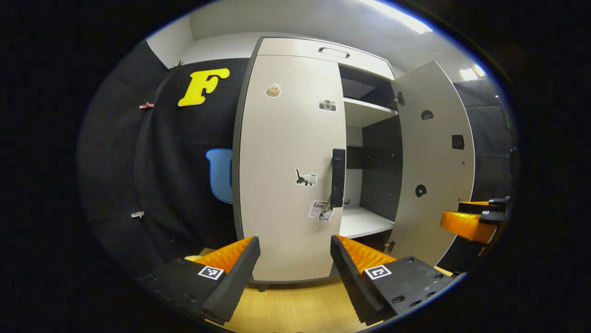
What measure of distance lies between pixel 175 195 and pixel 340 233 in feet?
2.737

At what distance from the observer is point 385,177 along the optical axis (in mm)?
506

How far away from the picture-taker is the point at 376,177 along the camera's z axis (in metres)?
0.564

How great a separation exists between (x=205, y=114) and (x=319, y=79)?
61.6 centimetres

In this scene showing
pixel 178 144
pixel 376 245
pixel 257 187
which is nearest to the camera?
pixel 257 187

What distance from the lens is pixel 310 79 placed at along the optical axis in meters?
0.334

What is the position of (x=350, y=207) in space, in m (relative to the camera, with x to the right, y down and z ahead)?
(0.287, 0.223, 0.677)

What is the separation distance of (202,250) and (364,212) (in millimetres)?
972

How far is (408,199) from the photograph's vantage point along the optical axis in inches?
13.98

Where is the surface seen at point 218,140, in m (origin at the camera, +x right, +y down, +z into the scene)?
(-0.377, -0.158, 0.661)

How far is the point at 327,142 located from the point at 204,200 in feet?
2.270

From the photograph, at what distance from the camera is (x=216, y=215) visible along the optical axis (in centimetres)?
68.5

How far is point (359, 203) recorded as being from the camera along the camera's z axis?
27.18 inches

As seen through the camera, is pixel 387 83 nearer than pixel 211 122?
Yes

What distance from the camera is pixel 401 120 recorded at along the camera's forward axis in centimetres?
37.6

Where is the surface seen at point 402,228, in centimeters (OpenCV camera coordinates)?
(36.6, 22.7, 35.8)

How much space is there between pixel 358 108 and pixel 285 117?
278 millimetres

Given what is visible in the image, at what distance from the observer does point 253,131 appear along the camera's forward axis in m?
0.321

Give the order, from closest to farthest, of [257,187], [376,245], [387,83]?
[257,187] → [387,83] → [376,245]

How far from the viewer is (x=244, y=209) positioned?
329 mm

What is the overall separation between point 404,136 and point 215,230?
3.304ft

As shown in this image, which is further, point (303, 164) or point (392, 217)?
point (392, 217)

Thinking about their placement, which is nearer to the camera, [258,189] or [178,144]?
[258,189]
